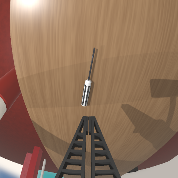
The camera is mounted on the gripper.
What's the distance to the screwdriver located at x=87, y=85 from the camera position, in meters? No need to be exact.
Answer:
The distance from the camera to the screwdriver located at x=87, y=85 is 0.21 meters.
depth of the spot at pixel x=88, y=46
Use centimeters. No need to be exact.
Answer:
Looking through the camera, the spot at pixel x=88, y=46 is about 18 centimeters away.
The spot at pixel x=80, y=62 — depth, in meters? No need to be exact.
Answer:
The distance from the camera to the spot at pixel x=80, y=62 is 0.19 meters.
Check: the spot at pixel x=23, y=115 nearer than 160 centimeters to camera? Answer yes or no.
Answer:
yes
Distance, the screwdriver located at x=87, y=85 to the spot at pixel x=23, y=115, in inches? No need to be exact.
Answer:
The segment joining the screwdriver located at x=87, y=85 and the spot at pixel x=23, y=115 has a length of 53 inches.
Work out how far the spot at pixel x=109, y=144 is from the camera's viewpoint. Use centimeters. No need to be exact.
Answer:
Relative to the camera, the spot at pixel x=109, y=144 sits at a depth of 37 centimeters.
